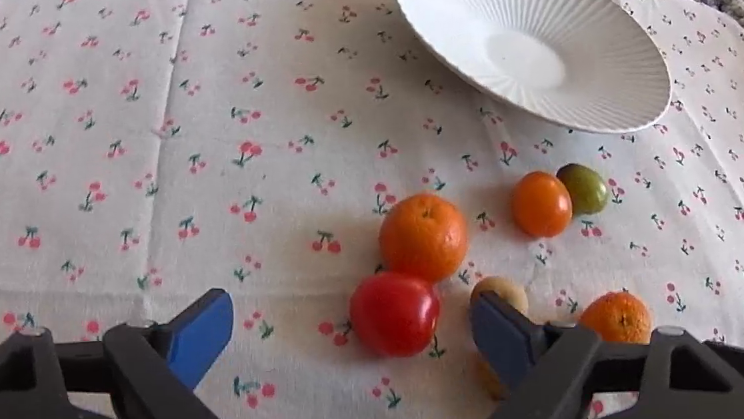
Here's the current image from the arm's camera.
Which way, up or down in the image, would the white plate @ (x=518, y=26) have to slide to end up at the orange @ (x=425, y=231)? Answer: down
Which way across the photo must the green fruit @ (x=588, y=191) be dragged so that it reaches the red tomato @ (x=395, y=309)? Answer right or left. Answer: left
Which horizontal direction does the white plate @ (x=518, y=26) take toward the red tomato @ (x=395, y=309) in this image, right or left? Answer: left
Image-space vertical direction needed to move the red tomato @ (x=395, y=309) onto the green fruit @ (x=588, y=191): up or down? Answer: up
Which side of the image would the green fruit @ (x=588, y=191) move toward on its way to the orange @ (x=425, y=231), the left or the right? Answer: left
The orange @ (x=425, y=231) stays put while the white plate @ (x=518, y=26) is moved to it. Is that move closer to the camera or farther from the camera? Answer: closer
